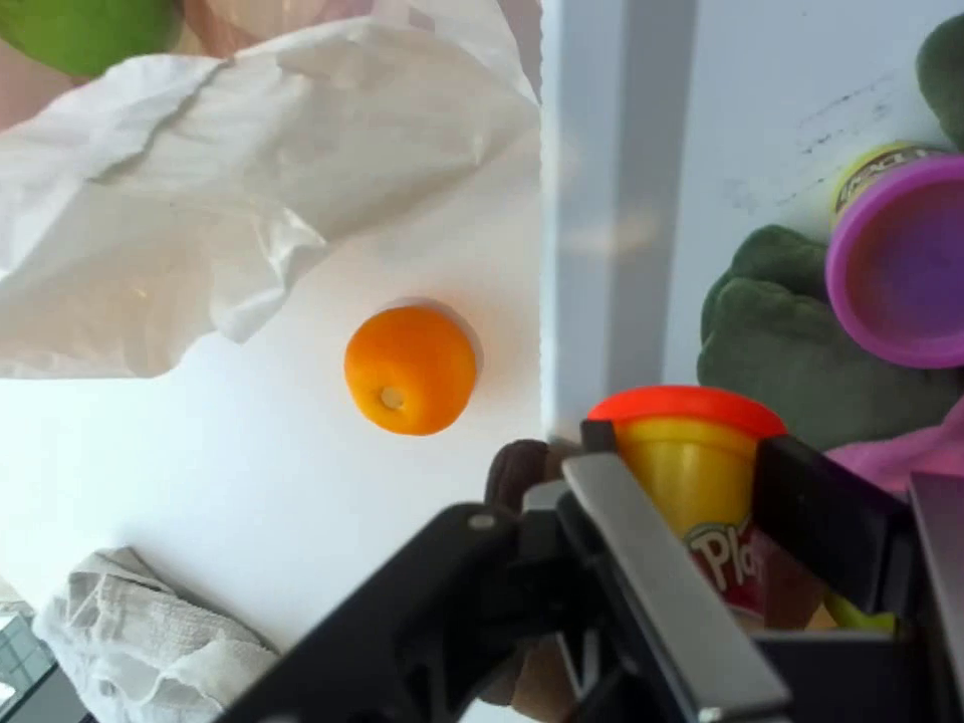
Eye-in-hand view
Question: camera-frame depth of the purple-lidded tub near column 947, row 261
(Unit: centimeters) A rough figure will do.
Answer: 18 centimeters

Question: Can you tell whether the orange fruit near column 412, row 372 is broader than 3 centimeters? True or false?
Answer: true

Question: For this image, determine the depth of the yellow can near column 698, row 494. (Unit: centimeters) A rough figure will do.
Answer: 15 centimeters

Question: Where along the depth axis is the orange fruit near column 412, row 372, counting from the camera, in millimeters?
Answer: 409 millimeters

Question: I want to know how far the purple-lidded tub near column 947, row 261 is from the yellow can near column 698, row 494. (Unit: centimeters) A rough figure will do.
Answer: 9 centimeters

